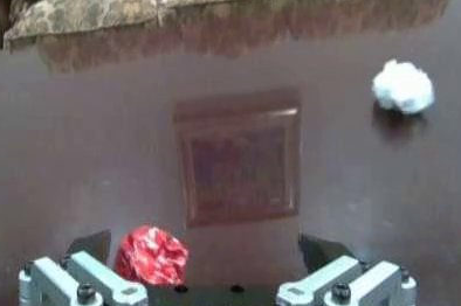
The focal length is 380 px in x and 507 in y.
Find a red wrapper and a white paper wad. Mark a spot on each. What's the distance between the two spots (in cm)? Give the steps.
Red wrapper: pixel (153, 255), depth ≈ 28.6 cm
White paper wad: pixel (403, 87), depth ≈ 46.2 cm
Offset in the image plane ≈ 30.9 cm
Depth offset = 46.2 − 28.6 = 17.6 cm
Total distance = √(offset in the image plane² + depth offset²) = √(30.9² + 17.6²) = 35.6 cm
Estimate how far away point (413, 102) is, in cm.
45.2
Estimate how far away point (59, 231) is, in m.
0.394
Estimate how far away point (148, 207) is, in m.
0.404
